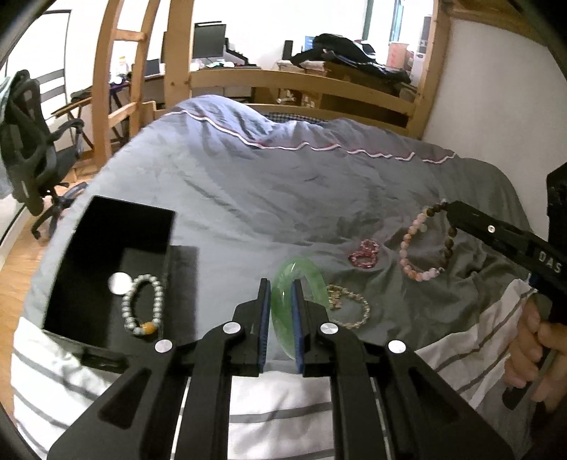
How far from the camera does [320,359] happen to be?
2.65 inches

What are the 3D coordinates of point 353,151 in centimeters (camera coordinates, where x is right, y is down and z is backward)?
(19.0, -22.3, -52.7)

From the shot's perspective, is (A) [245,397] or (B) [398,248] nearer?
(A) [245,397]

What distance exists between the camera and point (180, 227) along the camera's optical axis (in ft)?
0.969

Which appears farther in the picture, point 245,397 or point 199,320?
point 199,320

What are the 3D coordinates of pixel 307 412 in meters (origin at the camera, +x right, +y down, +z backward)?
(0.024, 0.164, -0.153)

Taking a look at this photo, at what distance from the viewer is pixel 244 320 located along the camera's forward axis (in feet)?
0.286

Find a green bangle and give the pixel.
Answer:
(312, 279)

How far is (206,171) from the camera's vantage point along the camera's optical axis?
1.167 ft

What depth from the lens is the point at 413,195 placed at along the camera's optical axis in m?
0.408

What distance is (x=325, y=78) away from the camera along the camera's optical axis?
67.6 cm

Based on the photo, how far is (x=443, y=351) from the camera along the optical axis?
0.591 ft

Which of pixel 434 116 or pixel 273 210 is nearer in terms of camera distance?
pixel 273 210

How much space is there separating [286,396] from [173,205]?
300 mm

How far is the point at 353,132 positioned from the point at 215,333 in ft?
2.172

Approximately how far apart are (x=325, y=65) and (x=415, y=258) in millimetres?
842

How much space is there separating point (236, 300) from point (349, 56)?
1136mm

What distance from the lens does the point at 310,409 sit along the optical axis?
0.155 meters

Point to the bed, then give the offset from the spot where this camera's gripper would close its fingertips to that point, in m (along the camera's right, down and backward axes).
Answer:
(247,184), offset (-0.058, -0.124, -0.241)
